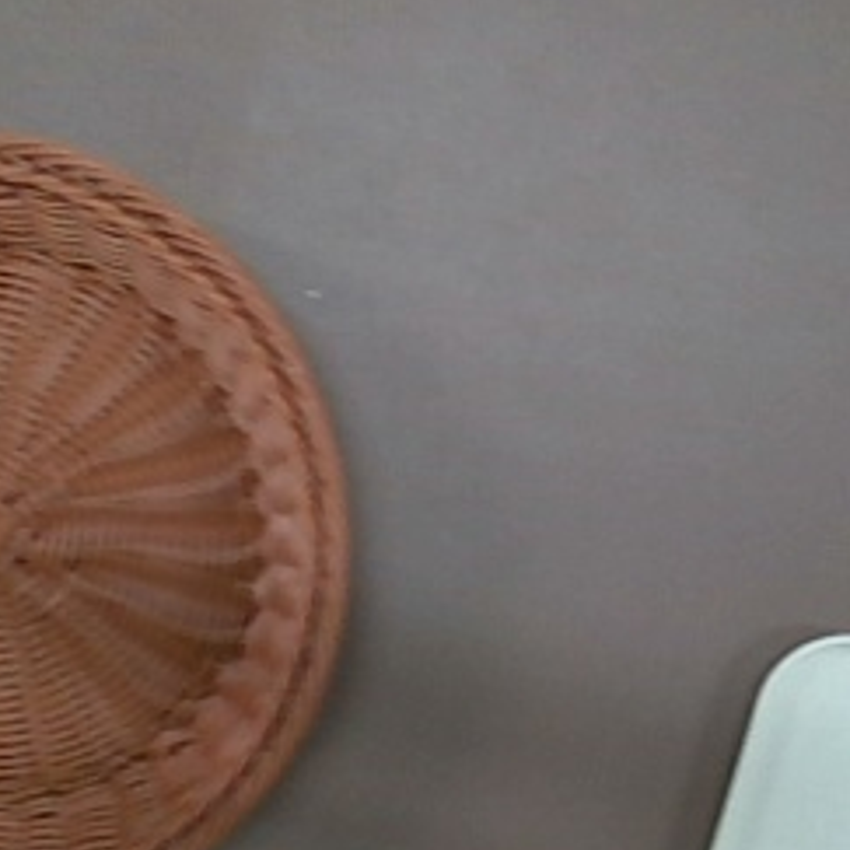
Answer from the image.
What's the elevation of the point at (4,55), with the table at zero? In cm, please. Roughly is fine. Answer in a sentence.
Relative to the table, the height of the point at (4,55) is 0 centimeters.
